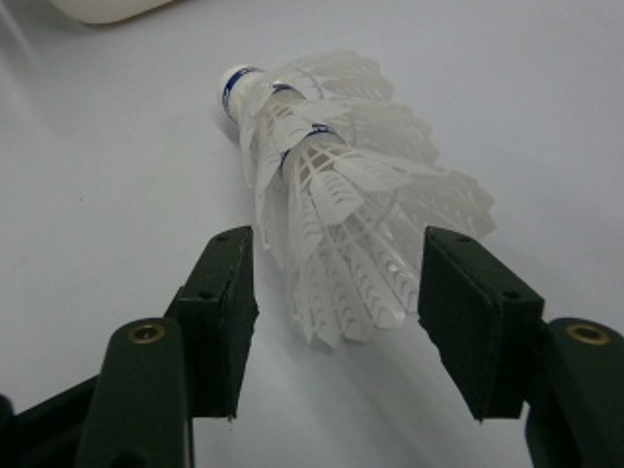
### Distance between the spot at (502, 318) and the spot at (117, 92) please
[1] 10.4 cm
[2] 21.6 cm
2

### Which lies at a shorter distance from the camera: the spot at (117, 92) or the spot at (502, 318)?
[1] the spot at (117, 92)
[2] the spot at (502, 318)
2

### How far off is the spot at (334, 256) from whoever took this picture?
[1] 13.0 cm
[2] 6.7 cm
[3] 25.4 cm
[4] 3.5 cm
1

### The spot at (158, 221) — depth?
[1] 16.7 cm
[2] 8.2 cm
1

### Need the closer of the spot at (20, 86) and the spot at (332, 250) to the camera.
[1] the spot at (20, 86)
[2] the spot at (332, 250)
2

